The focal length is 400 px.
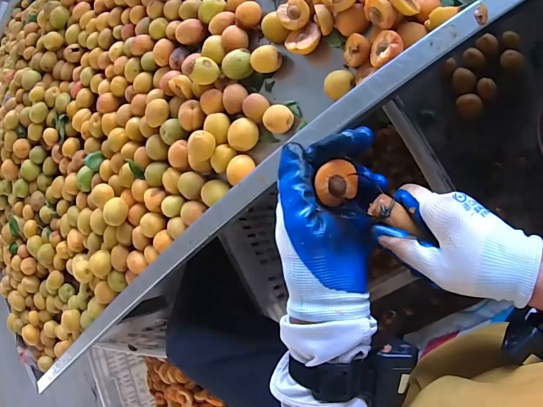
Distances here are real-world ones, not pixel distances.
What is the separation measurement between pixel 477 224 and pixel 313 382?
0.18m

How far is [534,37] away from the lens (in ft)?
2.04

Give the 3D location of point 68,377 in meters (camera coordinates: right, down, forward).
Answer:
(-0.960, 0.757, 1.504)

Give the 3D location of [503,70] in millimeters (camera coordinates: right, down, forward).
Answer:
(441, -272, 642)

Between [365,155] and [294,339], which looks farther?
[365,155]

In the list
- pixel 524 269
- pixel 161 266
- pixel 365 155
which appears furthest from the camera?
pixel 365 155

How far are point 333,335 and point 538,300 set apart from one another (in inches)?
6.45

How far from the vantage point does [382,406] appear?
0.30m

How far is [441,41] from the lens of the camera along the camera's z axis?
0.32 m

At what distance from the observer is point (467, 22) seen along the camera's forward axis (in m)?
0.31

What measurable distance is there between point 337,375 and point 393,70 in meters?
0.28

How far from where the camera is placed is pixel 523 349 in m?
0.24

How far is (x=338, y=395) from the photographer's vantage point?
29.6 cm

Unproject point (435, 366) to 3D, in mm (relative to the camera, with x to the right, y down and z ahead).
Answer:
(163, 165, 351)

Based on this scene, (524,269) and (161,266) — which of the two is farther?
(161,266)

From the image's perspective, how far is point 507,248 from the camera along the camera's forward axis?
9.96 inches

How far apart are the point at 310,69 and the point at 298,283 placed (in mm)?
283

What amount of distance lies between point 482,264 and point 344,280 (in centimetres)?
10.9

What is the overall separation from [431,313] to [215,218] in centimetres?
53.5

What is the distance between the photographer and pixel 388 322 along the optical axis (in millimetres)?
821

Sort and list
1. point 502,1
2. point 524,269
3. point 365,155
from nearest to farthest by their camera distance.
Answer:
point 524,269 → point 502,1 → point 365,155

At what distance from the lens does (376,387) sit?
0.985ft

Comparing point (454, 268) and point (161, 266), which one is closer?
point (454, 268)
